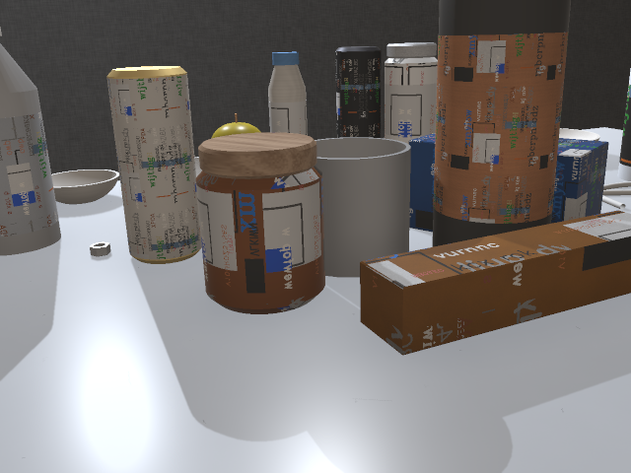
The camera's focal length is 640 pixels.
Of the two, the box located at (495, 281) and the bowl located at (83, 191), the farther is the bowl.
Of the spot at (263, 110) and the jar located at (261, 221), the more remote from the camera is the spot at (263, 110).
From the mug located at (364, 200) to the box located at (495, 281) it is 10.6 cm.
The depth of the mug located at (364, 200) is 40.3 cm.
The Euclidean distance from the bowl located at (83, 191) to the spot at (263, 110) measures 289.7 cm.
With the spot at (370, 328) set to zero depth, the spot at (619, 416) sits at -8.0 cm.
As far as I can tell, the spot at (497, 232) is 39.0 cm from the camera.
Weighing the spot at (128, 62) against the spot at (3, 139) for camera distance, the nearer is the spot at (3, 139).
